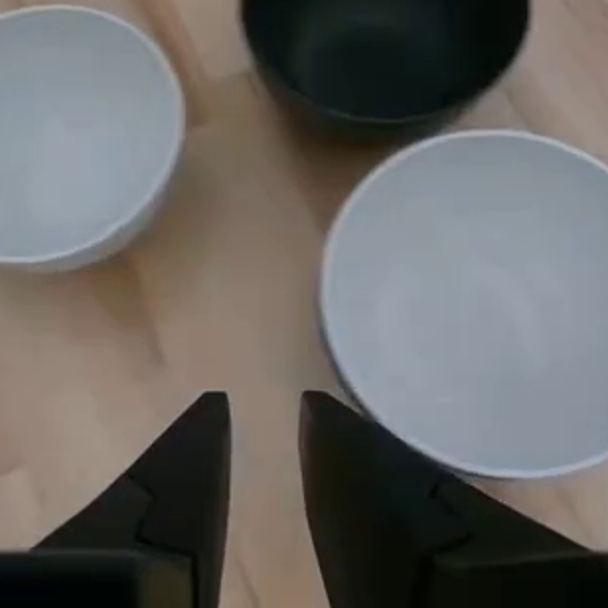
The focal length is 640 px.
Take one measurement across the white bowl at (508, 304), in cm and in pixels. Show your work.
Physical span ≈ 15.0 cm
Edges: (507, 133), (507, 476)
Apparent span = 476 - 133 = 343 px
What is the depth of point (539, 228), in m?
0.30
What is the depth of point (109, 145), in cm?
37.8
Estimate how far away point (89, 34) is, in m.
0.35
